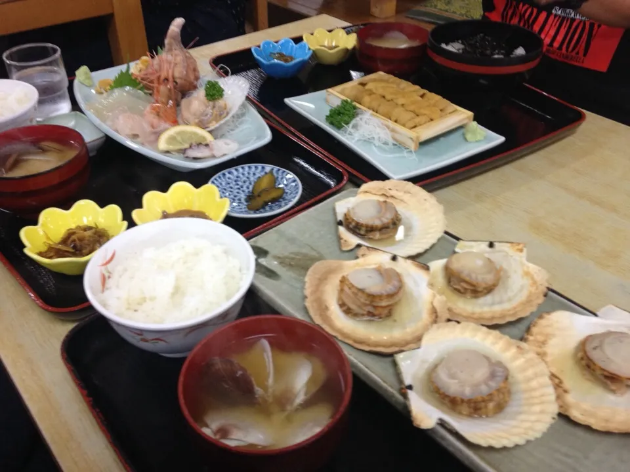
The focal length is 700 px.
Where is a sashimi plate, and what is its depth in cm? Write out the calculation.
Pixel: (396, 153)
Edges: (284, 100), (497, 145)
Apparent span = √((497 − 284)² + (145 − 100)²) = 218 px
True span ≈ 21.6 cm
Depth = focal length × true span / apparent span = 700 × 21.6 / 218 = 69.4 cm
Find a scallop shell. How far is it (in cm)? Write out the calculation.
Pixel: (522, 383)
Edges: (396, 355), (557, 413)
Apparent span = √((557 − 396)² + (413 − 355)²) = 171 px
True span ≈ 11.3 cm
Depth = focal length × true span / apparent span = 700 × 11.3 / 171 = 46.3 cm
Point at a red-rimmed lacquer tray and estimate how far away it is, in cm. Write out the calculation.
Pixel: (487, 104)
Edges: (211, 62), (573, 130)
Apparent span = √((573 − 211)² + (130 − 62)²) = 368 px
True span ≈ 40.8 cm
Depth = focal length × true span / apparent span = 700 × 40.8 / 368 = 77.6 cm
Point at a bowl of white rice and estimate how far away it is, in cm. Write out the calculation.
Pixel: (170, 282)
Edges: (90, 300), (255, 263)
Apparent span = √((255 − 90)² + (300 − 263)²) = 169 px
True span ≈ 12.0 cm
Depth = focal length × true span / apparent span = 700 × 12.0 / 169 = 49.7 cm
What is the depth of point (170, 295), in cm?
49.0
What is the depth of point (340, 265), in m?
0.541
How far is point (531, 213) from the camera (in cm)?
63.5
